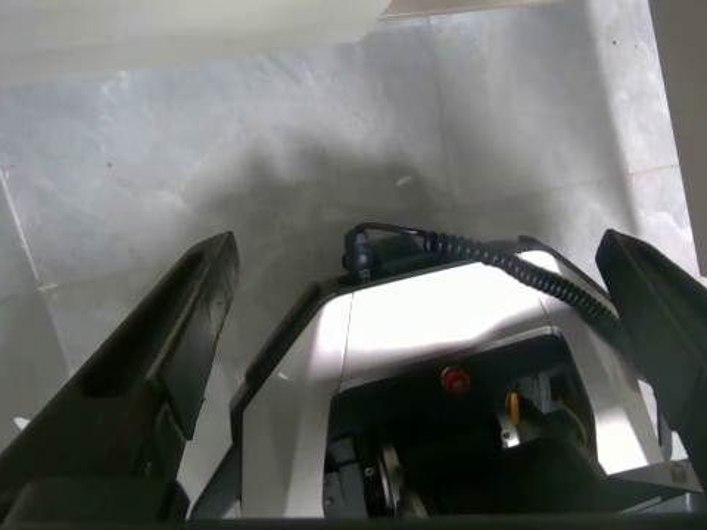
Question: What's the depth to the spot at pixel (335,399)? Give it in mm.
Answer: 484 millimeters.

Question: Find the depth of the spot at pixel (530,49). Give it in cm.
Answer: 66.9 centimeters.

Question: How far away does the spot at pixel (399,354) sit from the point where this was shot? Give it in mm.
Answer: 480 millimeters.

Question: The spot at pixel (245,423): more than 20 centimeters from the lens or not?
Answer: Yes.

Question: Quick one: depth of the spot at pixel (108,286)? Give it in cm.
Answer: 63.3 centimeters.

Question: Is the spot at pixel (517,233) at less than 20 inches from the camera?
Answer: No.

